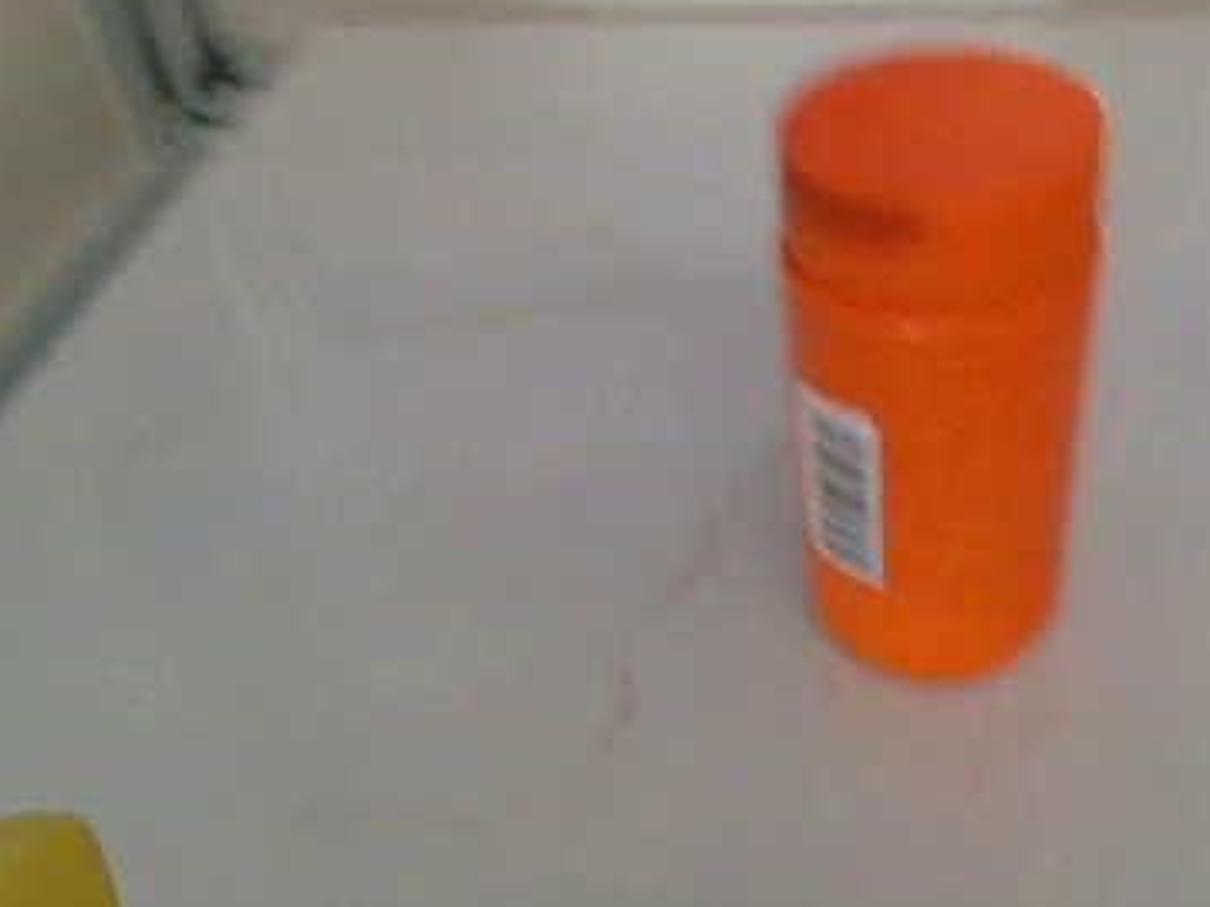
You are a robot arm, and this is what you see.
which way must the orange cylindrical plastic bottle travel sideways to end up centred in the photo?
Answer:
left
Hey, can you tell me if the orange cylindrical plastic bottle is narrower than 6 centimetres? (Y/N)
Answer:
Y
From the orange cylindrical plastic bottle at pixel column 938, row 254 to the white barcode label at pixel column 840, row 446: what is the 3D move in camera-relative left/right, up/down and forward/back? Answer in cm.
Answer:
1 centimetre left, 3 centimetres down, 3 centimetres forward
